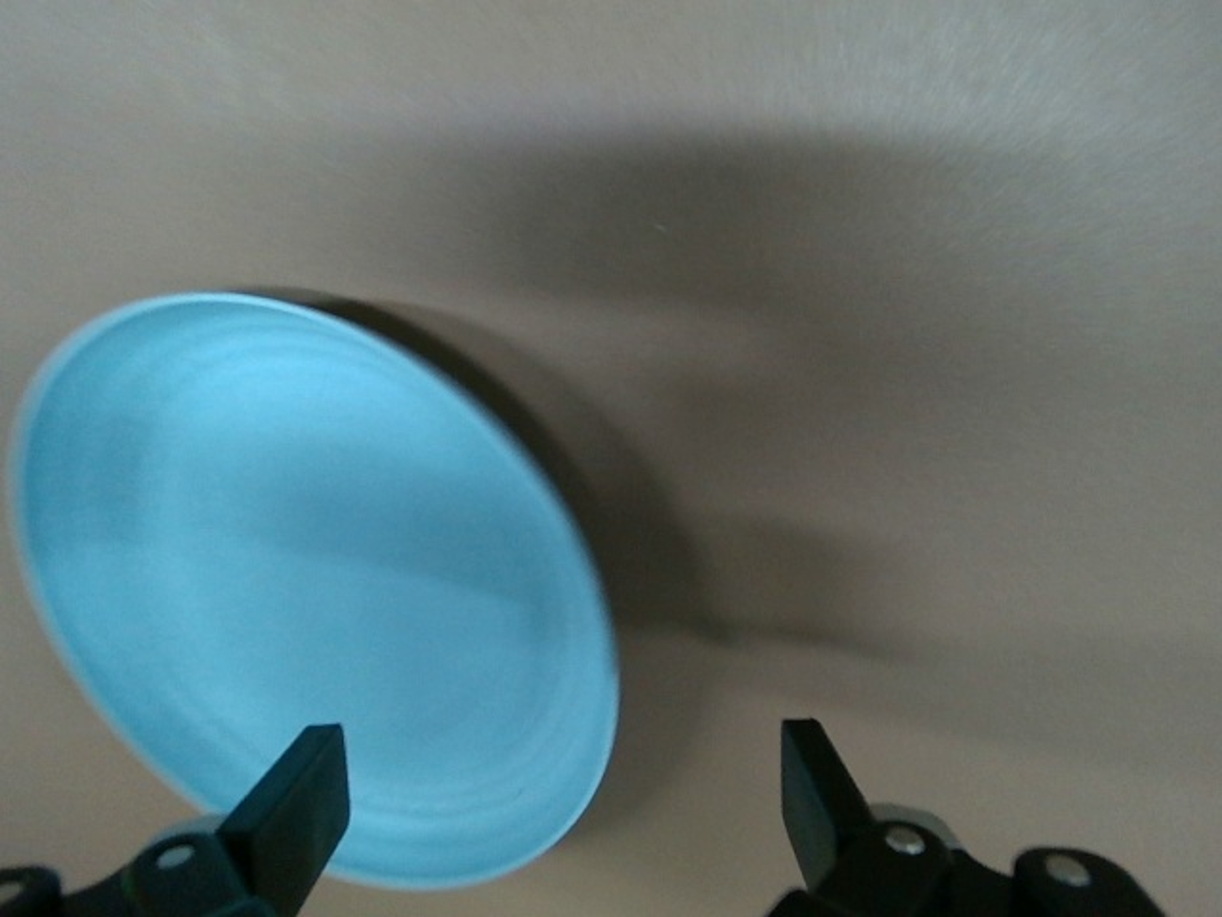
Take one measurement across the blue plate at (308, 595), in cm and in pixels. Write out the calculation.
Actual size ≈ 20.7 cm
Edges: (68, 340), (562, 834)
Size in the image = √((562 - 68)² + (834 - 340)²) = 699 px
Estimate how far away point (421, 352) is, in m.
0.206
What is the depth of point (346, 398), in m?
0.213
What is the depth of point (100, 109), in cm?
20.4
